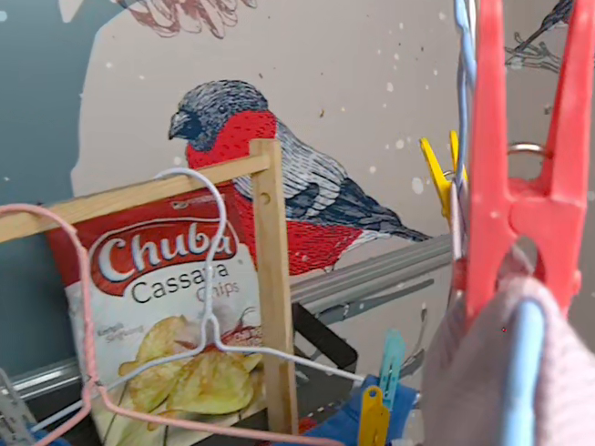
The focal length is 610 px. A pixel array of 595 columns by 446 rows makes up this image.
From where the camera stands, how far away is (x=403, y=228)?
94.3cm

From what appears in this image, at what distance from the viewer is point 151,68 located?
71.8 centimetres

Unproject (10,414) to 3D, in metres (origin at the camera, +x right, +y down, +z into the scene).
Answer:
(-0.170, 0.114, 0.489)

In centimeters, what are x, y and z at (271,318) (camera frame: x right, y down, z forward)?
(-1.6, 7.8, 58.7)

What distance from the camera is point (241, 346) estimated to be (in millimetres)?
652

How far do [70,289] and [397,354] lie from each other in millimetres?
318

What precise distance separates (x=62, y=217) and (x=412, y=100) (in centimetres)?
62.9

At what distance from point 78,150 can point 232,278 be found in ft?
0.601

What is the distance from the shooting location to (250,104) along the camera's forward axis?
0.780 m

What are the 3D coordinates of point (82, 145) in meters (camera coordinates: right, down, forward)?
(-0.191, -0.073, 0.696)

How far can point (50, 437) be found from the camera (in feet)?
1.647

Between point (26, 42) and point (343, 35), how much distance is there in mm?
350

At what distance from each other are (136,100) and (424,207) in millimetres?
438

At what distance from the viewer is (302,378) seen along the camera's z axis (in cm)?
67.8

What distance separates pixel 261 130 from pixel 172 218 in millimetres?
160

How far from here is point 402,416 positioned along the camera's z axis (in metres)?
0.477

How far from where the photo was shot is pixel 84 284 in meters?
0.638

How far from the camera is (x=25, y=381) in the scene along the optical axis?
63.9 centimetres
